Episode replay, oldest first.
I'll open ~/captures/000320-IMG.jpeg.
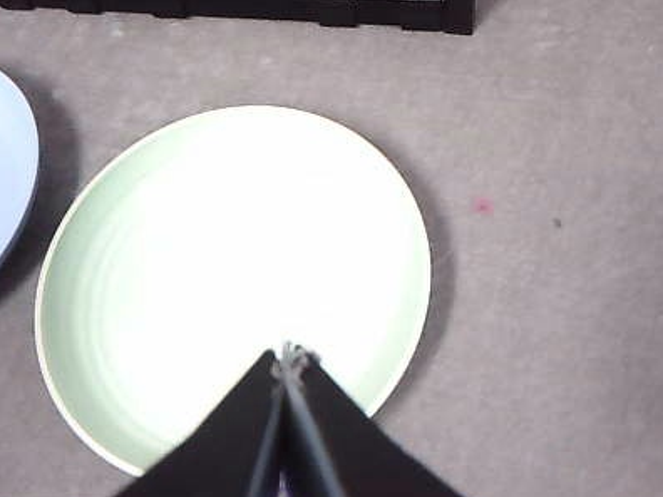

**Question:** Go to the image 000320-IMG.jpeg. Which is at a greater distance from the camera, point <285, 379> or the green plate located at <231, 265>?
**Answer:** The green plate located at <231, 265>.

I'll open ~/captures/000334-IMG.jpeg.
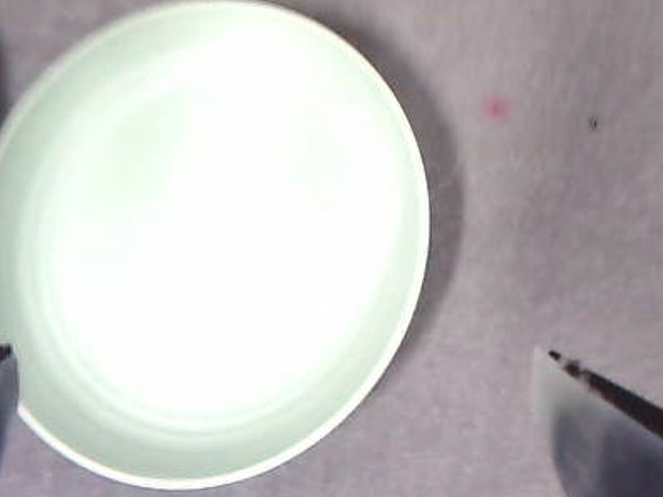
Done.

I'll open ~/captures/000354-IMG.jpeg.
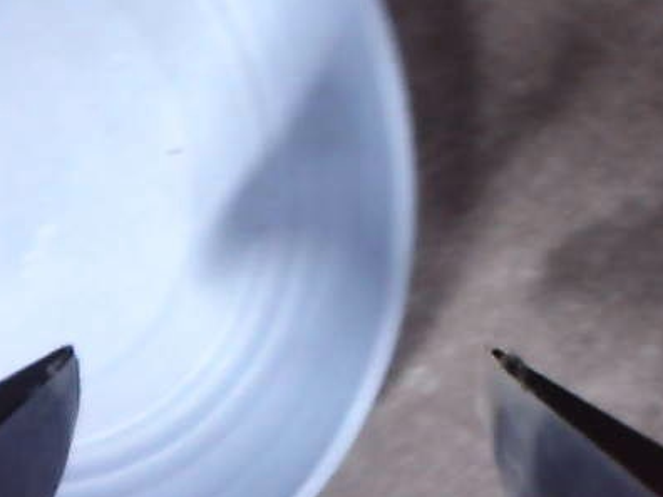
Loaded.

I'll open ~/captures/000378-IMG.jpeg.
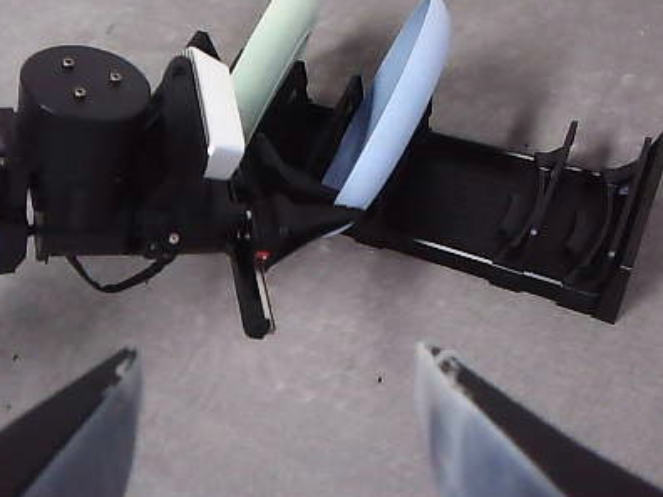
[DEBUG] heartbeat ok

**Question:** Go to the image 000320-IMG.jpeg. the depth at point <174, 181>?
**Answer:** 428 millimeters.

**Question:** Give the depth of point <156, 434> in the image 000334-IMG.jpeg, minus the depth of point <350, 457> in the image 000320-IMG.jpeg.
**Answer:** 224 millimeters.

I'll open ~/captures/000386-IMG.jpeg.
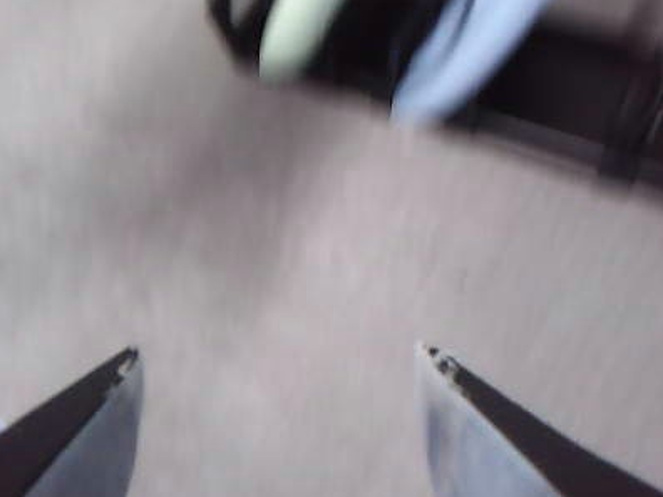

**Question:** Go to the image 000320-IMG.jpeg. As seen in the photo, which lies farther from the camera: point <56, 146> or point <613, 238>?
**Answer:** Point <56, 146>.

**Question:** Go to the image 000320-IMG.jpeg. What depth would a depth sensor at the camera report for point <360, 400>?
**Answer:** 352 millimeters.

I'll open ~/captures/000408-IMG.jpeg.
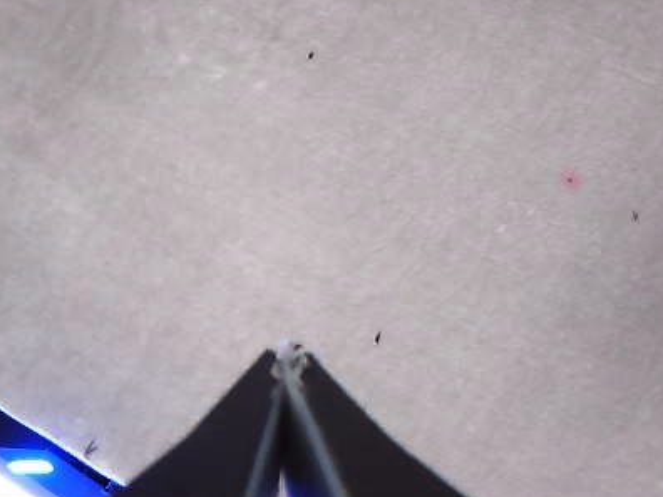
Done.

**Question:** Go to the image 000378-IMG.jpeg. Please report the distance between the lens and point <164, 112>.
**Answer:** 384 millimeters.

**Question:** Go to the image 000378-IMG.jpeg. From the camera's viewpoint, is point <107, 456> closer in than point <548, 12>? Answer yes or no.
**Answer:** Yes.

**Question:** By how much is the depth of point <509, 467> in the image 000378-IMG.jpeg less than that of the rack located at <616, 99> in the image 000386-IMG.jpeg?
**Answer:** 438 millimeters.

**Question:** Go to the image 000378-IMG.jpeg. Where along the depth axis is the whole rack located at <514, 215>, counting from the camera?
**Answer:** 594 millimeters.

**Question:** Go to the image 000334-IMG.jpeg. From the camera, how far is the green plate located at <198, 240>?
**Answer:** 327 millimeters.

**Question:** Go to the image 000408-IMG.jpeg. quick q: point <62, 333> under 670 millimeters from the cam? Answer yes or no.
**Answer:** Yes.

